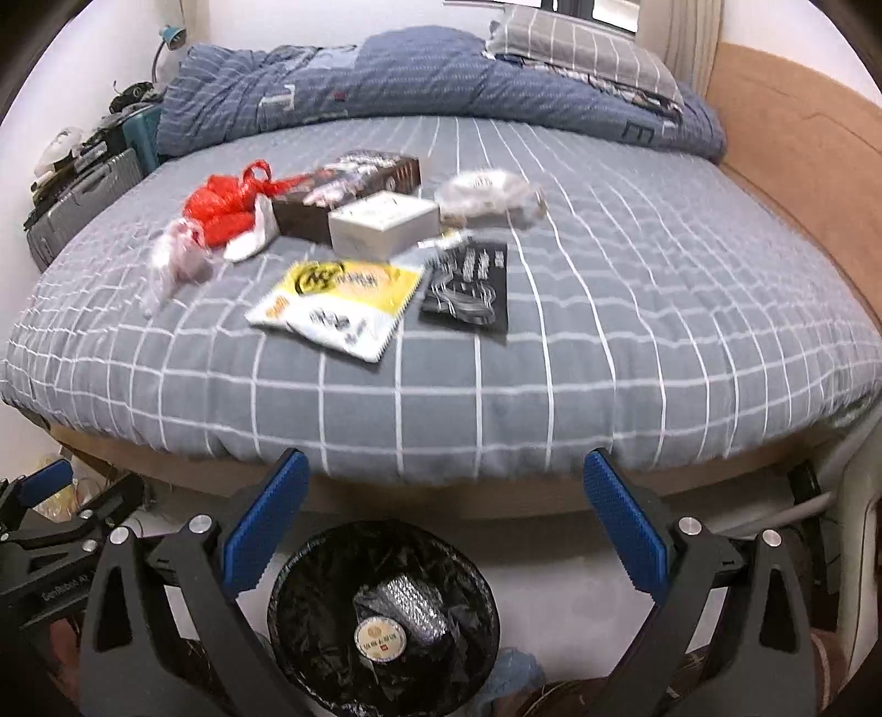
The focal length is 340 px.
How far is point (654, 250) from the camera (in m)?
0.337
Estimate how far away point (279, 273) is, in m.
0.268
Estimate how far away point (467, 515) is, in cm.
37.8
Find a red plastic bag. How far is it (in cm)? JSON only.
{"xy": [221, 205], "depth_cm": 28.0}
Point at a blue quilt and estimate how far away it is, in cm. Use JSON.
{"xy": [344, 85], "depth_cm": 68.5}
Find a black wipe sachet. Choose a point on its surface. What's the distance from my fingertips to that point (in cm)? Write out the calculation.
Where the fingertips would meet: at (452, 453), depth: about 12.9 cm
Black wipe sachet: at (467, 289), depth: about 24.3 cm
Forward = object depth - fingertip depth = 24.3 - 12.9 = 11.4 cm
Right of the fingertips: about 1.2 cm
Down from the fingertips: about -8.7 cm
Total distance = sqrt(forward^2 + right^2 + down^2) = sqrt(11.4^2 + 1.2^2 + (-8.7)^2) = 14.4 cm
